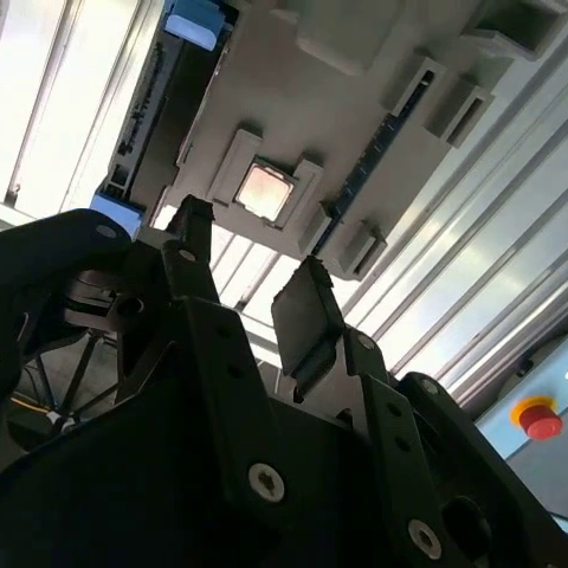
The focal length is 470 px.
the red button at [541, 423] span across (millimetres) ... 28
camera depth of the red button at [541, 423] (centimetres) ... 38
